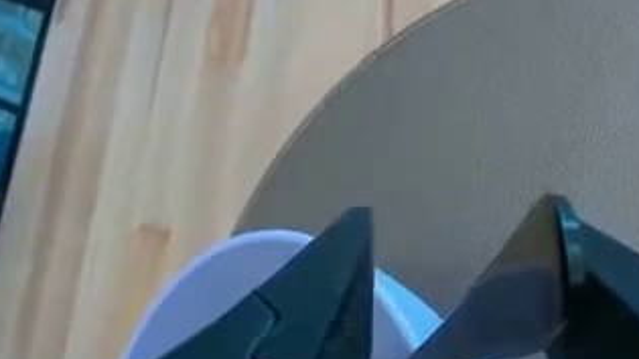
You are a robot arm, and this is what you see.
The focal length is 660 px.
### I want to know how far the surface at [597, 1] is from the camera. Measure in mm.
232 millimetres.

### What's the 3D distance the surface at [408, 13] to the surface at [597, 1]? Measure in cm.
9.1 centimetres.

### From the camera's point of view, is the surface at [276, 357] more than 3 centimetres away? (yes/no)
Yes.

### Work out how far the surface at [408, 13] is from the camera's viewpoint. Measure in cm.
29.8 centimetres.

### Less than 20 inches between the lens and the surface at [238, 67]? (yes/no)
Yes.

